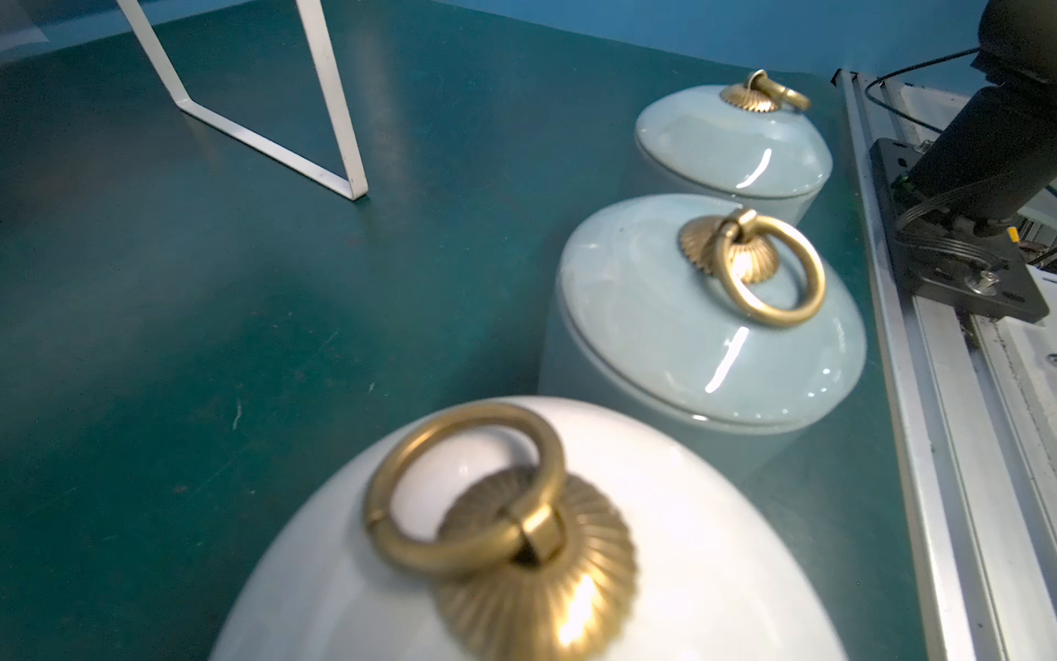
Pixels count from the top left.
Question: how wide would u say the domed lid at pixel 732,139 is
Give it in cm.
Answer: It's about 5.9 centimeters across.

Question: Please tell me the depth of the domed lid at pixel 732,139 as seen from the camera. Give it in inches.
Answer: That's 5.1 inches.

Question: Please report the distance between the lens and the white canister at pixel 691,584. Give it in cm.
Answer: The depth is 5.0 centimeters.

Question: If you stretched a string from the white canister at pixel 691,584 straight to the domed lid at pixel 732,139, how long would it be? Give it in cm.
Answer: 13.5 centimeters or so.

